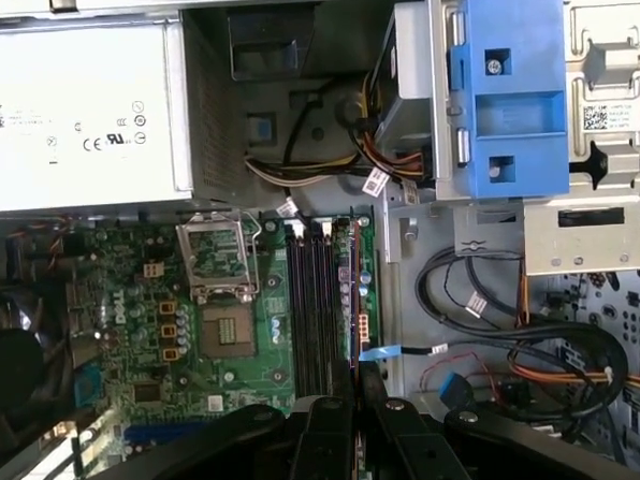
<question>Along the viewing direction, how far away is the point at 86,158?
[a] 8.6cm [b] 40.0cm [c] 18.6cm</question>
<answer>c</answer>
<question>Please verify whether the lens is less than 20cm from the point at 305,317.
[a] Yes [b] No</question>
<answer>b</answer>
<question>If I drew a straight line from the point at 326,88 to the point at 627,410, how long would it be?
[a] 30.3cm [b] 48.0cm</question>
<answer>a</answer>
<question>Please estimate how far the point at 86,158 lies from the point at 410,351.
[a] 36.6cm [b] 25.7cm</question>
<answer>b</answer>
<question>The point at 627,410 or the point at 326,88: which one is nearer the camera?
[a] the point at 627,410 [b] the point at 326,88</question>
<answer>a</answer>
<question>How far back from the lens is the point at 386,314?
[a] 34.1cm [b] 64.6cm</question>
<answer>a</answer>
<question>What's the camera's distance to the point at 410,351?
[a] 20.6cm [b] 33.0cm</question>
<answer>b</answer>
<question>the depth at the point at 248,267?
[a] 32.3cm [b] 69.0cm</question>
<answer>a</answer>
